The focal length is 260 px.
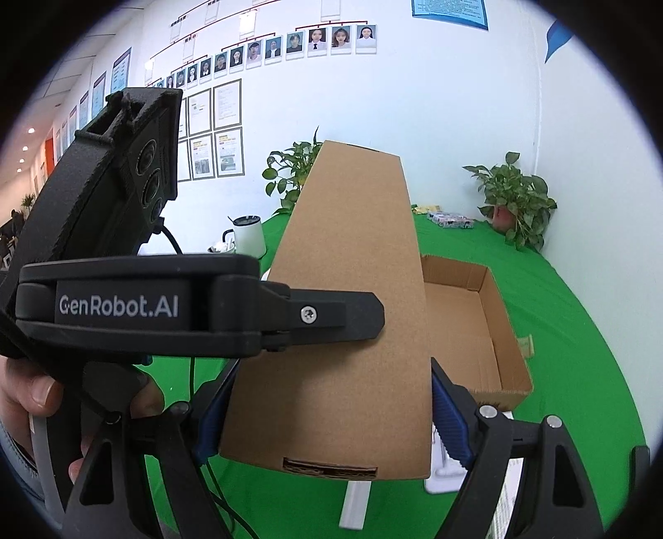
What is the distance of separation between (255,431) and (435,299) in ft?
1.664

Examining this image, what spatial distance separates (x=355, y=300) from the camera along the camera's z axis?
10.0cm

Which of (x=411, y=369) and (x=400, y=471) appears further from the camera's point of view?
(x=411, y=369)

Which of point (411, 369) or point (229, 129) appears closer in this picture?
point (411, 369)

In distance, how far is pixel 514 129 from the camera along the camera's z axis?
831 mm

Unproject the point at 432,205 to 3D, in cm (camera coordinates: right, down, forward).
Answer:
(50.6, -42.5, 119.2)

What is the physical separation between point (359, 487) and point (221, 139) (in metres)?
1.769

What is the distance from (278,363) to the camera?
99mm

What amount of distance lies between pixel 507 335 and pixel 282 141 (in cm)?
138.3

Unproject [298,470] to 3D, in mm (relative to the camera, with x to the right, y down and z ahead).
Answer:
(-13, 67, 76)

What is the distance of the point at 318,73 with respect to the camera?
3.211 feet

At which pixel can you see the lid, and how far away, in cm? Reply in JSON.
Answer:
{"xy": [352, 394], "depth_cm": 9.5}

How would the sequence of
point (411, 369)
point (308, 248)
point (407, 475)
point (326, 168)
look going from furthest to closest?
1. point (326, 168)
2. point (308, 248)
3. point (411, 369)
4. point (407, 475)

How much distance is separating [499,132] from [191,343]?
1398mm

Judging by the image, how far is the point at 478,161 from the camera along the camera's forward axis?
0.994 meters

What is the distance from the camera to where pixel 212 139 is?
132.8 cm

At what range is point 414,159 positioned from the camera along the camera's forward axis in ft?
3.602

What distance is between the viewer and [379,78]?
3.029 feet
